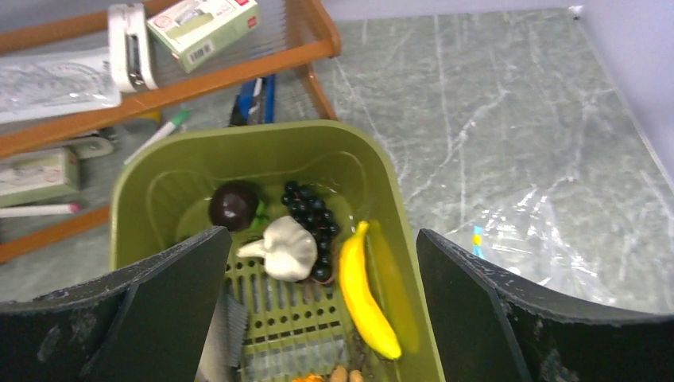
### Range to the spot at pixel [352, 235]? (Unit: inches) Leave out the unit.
18.9

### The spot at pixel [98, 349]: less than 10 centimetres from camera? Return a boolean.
True

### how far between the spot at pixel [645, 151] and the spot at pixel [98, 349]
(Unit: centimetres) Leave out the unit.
86.8

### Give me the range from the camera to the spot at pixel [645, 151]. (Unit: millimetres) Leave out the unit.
646

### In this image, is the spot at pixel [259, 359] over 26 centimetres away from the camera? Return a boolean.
True

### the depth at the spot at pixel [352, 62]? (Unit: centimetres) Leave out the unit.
62.0

